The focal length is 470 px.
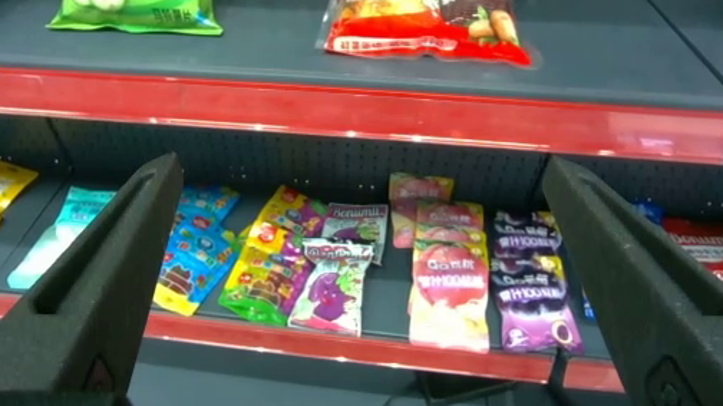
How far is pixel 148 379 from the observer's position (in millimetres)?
967

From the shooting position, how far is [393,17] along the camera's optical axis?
0.40 m

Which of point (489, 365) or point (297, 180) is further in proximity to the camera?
point (297, 180)

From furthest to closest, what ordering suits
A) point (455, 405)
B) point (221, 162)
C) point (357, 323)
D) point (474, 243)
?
point (455, 405)
point (221, 162)
point (474, 243)
point (357, 323)

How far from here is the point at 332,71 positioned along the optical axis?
38.0cm

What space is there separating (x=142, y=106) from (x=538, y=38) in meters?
0.36

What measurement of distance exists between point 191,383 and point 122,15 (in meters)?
0.79

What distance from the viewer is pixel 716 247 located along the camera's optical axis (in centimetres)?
77.9

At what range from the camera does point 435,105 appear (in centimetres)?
37.2

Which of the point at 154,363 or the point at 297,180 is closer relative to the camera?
the point at 297,180

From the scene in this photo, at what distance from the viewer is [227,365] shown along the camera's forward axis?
0.99 metres

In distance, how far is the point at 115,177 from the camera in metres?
0.86

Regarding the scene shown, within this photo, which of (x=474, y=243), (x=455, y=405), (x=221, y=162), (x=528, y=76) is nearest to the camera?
(x=528, y=76)

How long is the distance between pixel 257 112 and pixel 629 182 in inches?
27.12

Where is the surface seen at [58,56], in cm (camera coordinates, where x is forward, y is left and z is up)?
(38.6, 26.1, 12.6)

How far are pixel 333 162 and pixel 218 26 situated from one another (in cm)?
41.5

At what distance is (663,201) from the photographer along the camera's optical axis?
0.83 meters

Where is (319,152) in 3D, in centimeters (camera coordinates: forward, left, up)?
(81.1, 7.2, 8.7)

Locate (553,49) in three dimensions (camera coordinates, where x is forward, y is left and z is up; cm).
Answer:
(42.8, -17.2, 13.8)

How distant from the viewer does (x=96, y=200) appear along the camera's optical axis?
77.6 cm

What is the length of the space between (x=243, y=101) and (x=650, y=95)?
1.047 ft

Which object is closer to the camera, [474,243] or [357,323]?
[357,323]

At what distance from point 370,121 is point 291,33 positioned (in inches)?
5.11
